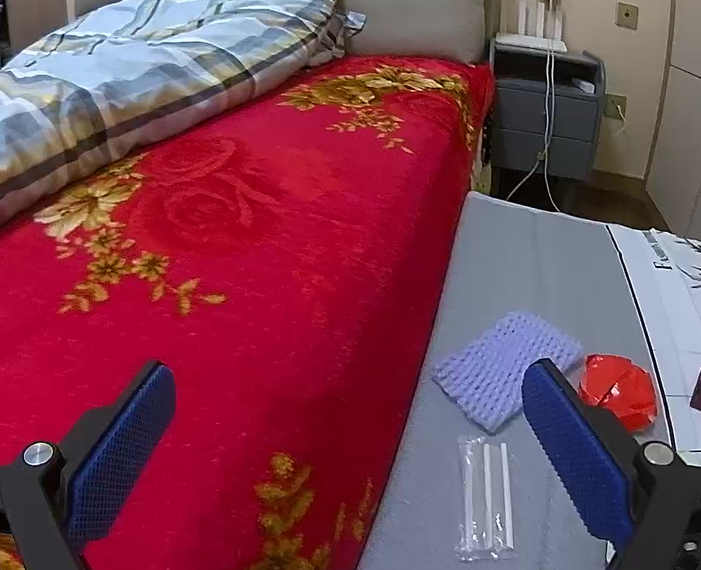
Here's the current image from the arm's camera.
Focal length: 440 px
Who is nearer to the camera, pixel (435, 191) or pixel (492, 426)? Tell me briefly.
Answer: Pixel (492, 426).
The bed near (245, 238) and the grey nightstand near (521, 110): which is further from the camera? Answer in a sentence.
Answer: That would be the grey nightstand.
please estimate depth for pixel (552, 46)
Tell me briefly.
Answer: Around 44.1 inches.
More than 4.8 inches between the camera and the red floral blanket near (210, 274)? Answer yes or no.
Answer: yes
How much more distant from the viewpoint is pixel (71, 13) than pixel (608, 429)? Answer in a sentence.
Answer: Pixel (71, 13) is farther by 62.1 inches.
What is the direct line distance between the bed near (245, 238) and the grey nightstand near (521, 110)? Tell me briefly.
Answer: Best guess: 40.4 inches.
